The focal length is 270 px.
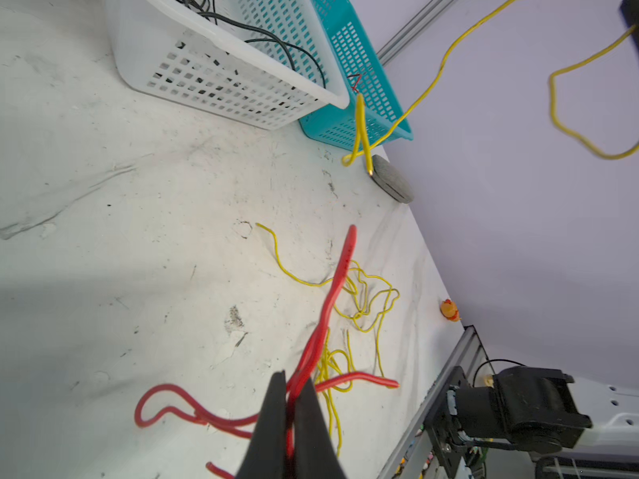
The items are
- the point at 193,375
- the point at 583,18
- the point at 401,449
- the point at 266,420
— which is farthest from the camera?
the point at 583,18

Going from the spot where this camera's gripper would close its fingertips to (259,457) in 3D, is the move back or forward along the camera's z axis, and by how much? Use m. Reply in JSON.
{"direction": "back", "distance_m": 0.040}

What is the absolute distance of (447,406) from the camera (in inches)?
17.46

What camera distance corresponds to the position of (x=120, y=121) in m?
0.210

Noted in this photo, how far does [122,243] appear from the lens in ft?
0.589

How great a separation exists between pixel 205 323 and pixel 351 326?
19.6cm

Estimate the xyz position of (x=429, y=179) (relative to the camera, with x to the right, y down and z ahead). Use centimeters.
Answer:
(29.3, -15.4, 76.6)

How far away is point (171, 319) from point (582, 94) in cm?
82.1

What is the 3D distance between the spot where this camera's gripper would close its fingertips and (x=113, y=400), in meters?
0.128

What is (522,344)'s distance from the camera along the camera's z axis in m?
0.689

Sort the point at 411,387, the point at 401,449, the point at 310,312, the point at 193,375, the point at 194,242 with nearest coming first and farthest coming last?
the point at 193,375 < the point at 194,242 < the point at 310,312 < the point at 401,449 < the point at 411,387

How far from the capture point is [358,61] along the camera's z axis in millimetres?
597

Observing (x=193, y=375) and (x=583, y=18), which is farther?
(x=583, y=18)

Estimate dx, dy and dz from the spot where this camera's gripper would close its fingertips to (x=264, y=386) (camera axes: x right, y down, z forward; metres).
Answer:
(-0.036, 0.066, 0.131)

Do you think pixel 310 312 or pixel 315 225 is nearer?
pixel 310 312

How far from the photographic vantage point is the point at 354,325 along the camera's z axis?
0.353m

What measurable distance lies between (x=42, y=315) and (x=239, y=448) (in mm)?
151

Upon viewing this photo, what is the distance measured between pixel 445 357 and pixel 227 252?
1.538ft

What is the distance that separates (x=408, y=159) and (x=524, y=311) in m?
0.445

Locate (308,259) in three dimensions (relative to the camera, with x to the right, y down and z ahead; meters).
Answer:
(-0.016, 0.023, 0.330)

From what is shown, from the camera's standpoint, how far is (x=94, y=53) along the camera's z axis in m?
0.214

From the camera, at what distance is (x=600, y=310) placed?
0.613 meters

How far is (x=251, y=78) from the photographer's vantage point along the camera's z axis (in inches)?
9.57

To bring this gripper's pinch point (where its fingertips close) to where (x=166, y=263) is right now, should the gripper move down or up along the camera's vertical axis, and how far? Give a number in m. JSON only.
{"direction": "up", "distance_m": 0.033}

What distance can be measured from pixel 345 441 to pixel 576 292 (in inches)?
24.83

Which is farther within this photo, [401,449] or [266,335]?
[401,449]

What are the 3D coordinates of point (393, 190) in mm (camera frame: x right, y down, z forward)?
(158, -103, 617)
